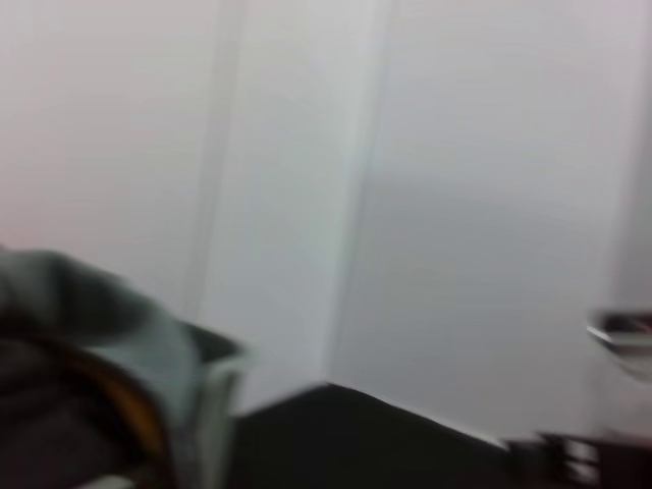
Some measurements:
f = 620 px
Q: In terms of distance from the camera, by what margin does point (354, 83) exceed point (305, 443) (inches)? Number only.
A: 4.5
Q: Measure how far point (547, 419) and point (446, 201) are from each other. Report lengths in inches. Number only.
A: 13.6
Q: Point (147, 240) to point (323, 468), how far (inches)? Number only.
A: 12.7
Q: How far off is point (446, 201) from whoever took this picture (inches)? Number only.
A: 37.5
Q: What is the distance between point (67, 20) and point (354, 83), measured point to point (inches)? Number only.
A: 17.7
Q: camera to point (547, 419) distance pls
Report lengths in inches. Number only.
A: 35.0
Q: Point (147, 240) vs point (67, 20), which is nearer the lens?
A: point (67, 20)
